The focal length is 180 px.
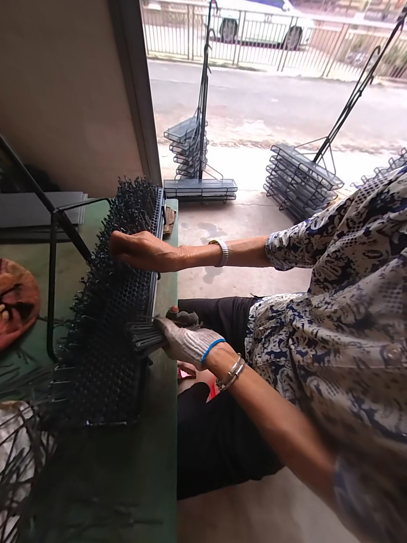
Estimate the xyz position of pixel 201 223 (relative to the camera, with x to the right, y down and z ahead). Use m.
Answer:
(-0.015, -0.408, 1.527)

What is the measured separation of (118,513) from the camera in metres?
0.28

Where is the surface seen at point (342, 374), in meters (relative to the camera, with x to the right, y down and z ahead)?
(0.164, 0.121, 0.212)

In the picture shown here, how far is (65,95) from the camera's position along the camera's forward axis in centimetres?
100.2

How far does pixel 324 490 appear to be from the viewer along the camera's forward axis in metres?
0.22

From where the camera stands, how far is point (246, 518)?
0.68 meters

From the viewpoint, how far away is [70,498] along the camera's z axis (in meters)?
0.29

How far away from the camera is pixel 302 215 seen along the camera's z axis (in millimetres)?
1597

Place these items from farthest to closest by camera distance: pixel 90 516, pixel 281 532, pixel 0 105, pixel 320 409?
1. pixel 0 105
2. pixel 281 532
3. pixel 90 516
4. pixel 320 409

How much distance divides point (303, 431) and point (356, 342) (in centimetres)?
16.0

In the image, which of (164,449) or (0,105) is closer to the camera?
(164,449)

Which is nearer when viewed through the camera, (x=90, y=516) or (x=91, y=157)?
(x=90, y=516)

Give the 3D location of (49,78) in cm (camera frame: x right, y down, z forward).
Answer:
(-80.1, -100.1, 93.7)

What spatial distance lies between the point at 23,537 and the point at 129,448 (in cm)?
15.5

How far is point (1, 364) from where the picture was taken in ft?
1.24

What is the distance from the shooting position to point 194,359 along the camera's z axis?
0.903 ft

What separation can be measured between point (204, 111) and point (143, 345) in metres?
2.13

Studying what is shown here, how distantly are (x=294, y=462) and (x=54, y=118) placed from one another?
1.82 meters

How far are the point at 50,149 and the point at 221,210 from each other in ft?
4.43

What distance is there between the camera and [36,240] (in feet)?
1.83

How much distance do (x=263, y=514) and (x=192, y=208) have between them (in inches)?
69.71

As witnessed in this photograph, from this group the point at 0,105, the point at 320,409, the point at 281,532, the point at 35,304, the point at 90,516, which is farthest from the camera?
the point at 0,105

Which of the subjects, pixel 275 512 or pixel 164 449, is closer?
pixel 164 449
